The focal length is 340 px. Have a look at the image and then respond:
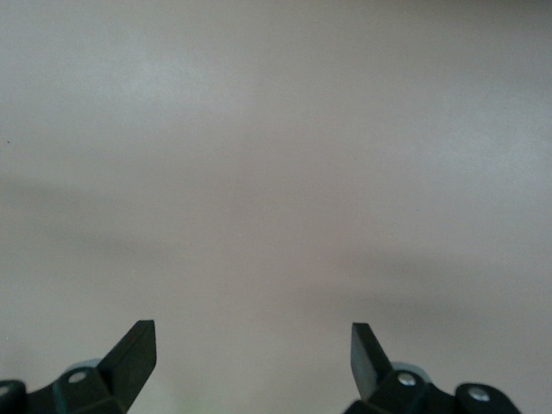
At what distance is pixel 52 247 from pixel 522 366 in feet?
2.703

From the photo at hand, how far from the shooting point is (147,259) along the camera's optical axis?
56.2cm

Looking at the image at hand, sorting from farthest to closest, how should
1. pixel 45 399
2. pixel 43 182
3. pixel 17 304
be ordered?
1. pixel 17 304
2. pixel 43 182
3. pixel 45 399

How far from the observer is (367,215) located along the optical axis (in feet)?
1.750

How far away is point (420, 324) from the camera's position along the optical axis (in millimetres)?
557

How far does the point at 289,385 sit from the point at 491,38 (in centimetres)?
64.1

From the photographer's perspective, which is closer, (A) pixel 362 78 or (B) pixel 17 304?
(A) pixel 362 78

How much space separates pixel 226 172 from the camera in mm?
533

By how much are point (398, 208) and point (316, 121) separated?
0.189 meters

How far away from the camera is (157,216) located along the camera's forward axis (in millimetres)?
550

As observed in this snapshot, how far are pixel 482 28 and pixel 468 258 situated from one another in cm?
34.8

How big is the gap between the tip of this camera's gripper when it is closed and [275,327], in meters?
0.433

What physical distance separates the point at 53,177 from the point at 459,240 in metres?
0.669

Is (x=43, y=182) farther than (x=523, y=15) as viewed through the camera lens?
Yes

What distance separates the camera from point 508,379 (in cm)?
56.3

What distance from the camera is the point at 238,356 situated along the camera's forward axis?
22.99 inches

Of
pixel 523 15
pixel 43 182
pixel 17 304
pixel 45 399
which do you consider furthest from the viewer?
pixel 17 304

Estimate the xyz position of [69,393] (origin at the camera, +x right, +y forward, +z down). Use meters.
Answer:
(-0.063, 0.099, 0.056)

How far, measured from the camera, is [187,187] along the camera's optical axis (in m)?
0.540

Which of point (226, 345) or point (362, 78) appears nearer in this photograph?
point (362, 78)

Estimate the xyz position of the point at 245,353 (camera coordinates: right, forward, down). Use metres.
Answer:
(-0.057, 0.582, 0.254)

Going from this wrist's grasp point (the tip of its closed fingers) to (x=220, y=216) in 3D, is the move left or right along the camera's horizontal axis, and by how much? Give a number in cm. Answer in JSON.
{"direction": "left", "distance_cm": 8.3}

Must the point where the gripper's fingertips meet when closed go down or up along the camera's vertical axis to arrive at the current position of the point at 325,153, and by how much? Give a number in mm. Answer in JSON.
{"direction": "up", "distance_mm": 145}

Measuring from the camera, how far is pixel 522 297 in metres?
0.541

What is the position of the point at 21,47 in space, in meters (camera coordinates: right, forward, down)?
(-0.398, 0.515, -0.250)

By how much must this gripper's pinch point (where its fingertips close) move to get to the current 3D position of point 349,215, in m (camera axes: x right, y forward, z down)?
(0.125, 0.371, -0.049)

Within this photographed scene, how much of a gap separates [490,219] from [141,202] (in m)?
0.561
